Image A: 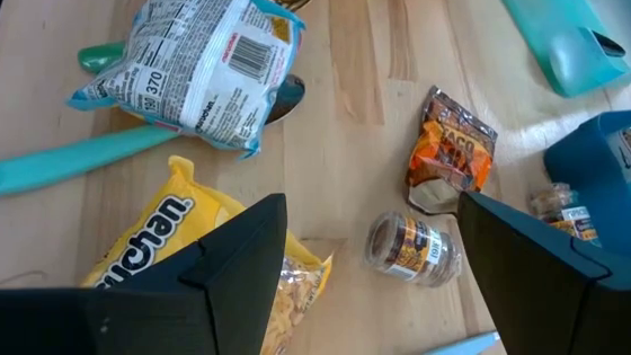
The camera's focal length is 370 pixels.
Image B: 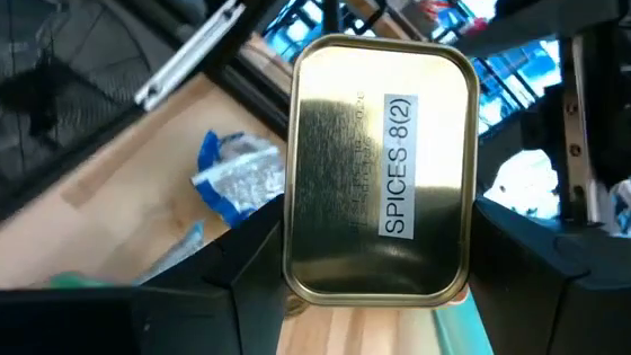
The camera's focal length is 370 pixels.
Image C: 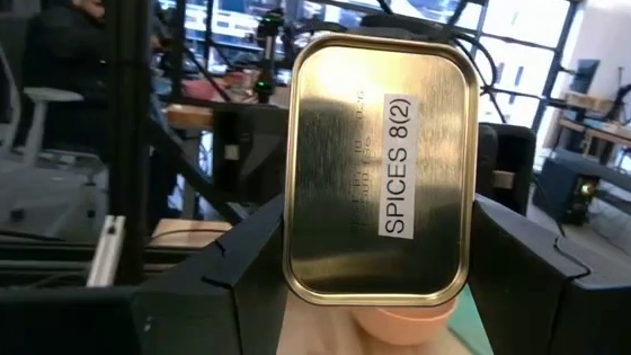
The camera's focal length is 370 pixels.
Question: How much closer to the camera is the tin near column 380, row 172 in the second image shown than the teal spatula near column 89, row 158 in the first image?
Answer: 12.7 cm

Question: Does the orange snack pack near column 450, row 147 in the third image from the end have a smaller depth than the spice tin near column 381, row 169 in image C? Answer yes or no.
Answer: no

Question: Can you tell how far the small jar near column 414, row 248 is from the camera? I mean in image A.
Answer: 23.5 cm

